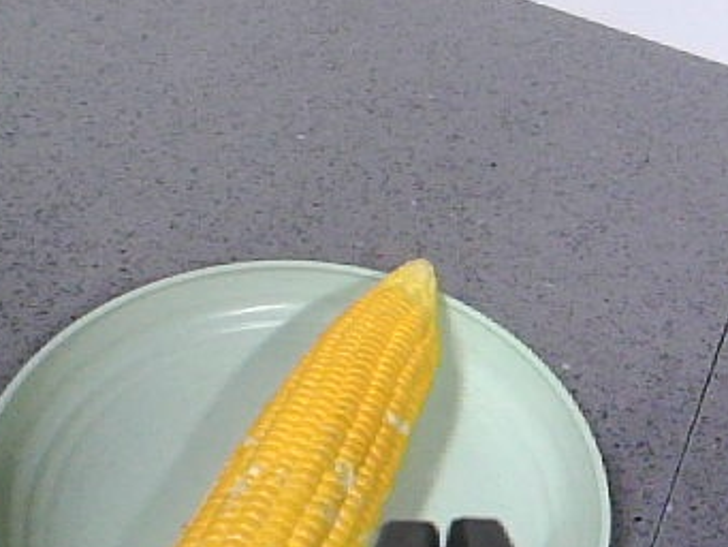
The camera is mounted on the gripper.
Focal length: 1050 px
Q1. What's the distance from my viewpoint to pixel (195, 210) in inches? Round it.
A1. About 18in from the camera.

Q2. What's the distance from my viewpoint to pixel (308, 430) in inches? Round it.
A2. About 12in from the camera.

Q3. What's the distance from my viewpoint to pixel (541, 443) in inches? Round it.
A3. About 14in from the camera.

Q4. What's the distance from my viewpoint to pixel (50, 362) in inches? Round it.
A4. About 14in from the camera.

